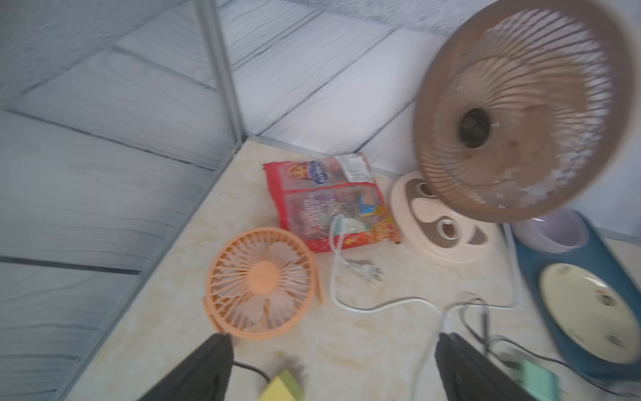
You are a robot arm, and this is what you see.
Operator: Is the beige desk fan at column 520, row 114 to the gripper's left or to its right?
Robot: right
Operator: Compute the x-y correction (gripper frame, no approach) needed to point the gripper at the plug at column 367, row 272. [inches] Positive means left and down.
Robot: (-2.9, 6.9)
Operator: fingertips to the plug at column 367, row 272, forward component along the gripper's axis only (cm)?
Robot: 22.1
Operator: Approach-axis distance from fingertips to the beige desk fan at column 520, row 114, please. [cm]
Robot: 23.3
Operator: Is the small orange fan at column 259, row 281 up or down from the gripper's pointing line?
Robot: down
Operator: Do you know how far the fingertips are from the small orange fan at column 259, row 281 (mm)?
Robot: 191
